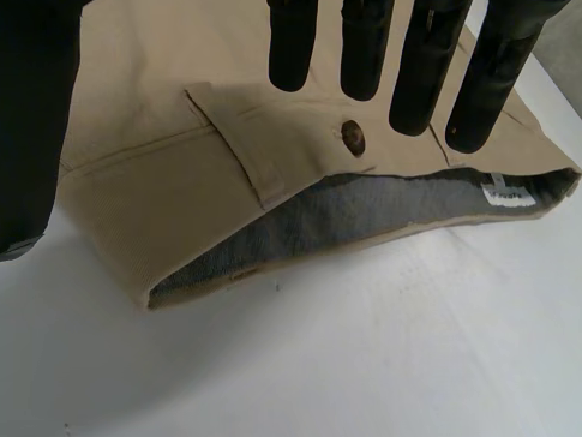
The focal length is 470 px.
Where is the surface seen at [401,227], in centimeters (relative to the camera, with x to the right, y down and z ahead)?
(5.7, 0.5, 24.7)

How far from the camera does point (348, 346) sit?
0.19m

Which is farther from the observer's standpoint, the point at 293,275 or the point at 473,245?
the point at 473,245

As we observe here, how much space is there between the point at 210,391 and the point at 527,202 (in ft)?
1.00

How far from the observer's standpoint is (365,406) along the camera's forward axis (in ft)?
0.58

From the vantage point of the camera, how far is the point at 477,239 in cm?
29.7

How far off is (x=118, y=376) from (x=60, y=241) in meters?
0.04

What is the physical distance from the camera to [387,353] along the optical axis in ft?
0.65

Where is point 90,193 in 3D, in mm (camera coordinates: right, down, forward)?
(-63, -8, 147)

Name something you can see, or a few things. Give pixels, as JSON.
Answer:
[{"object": "button", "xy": [353, 131]}]

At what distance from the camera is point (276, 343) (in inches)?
6.60

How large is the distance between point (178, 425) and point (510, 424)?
0.17m

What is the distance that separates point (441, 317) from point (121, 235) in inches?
6.30

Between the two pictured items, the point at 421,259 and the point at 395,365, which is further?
the point at 421,259

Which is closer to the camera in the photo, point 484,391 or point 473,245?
point 484,391

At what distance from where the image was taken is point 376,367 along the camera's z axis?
0.19 meters

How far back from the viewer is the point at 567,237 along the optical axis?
0.39 meters

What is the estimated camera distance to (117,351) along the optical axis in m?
0.14
